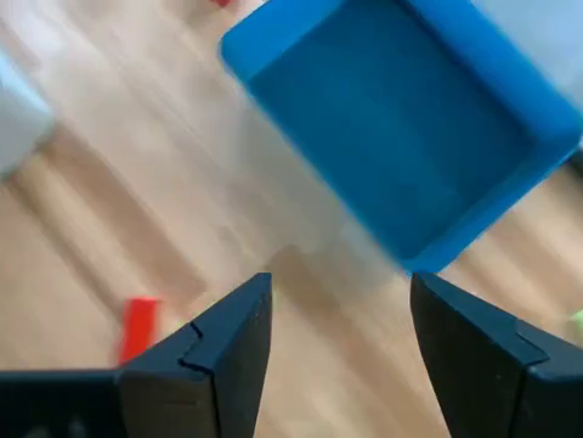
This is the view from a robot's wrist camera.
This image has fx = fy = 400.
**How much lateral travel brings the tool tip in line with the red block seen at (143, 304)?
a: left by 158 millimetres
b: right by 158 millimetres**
a

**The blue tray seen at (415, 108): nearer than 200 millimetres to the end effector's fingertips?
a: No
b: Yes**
a

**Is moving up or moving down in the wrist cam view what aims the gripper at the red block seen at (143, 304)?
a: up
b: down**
b

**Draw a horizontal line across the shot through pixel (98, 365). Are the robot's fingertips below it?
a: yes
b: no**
b

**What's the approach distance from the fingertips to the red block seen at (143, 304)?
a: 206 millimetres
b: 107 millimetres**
a

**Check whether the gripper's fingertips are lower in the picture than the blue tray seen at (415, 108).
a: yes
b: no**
a

